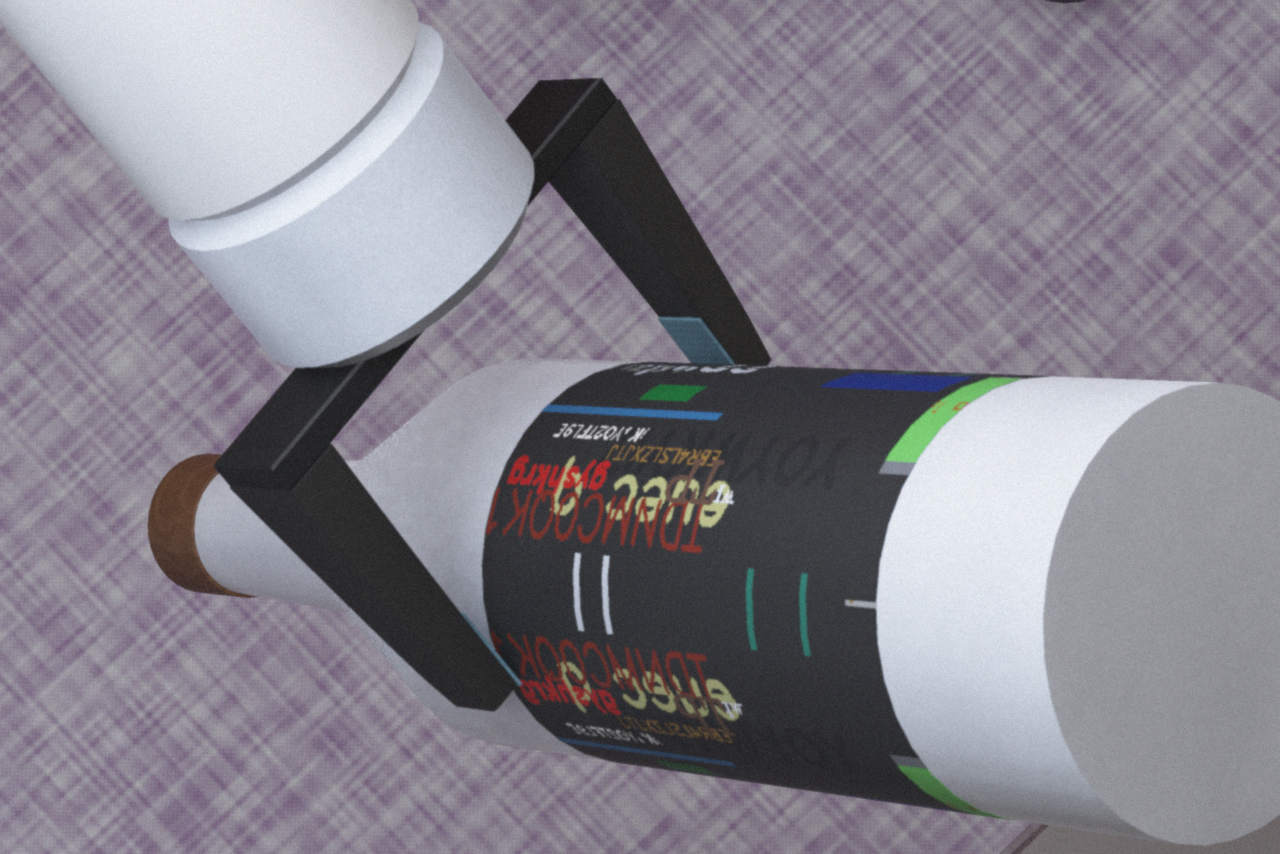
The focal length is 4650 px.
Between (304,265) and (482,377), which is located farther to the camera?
(482,377)

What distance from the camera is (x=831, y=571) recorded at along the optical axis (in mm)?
780

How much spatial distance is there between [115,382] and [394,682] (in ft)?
0.350

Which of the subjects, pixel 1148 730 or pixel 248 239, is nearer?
pixel 1148 730

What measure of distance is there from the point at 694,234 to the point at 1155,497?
5.91 inches

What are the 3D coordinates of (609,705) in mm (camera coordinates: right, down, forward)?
(-6, 50, 840)

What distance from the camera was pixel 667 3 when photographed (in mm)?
1210

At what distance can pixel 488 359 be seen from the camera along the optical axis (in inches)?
46.89

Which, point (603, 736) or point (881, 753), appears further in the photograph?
point (603, 736)

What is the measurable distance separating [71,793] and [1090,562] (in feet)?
1.580

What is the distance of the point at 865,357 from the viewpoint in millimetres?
1188

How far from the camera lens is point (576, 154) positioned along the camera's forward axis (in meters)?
0.860

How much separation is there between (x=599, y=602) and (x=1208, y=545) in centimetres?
12.2

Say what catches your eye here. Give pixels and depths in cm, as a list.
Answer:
- bottle [840,579]: 77.8 cm

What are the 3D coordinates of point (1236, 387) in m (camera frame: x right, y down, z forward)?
(0.098, -0.006, 0.765)

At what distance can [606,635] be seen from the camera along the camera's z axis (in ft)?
2.722

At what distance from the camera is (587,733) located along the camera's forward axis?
2.810 ft

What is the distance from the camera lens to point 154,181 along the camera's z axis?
809mm
